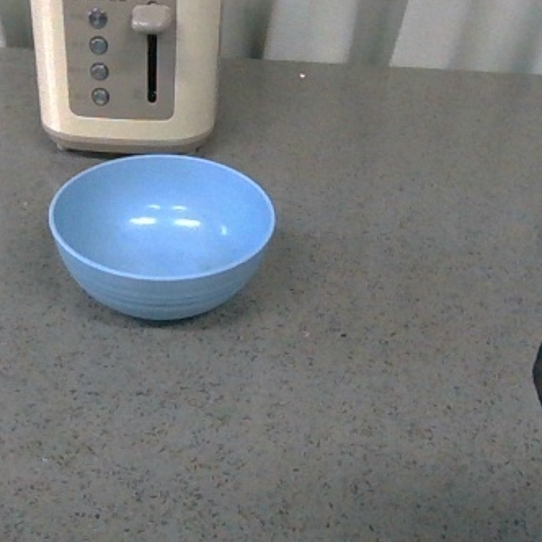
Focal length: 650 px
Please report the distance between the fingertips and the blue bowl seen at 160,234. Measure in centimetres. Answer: The blue bowl seen at 160,234 is 34.8 centimetres away.
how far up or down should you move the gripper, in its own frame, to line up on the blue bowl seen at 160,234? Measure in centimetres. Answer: Move 16.7 centimetres down.
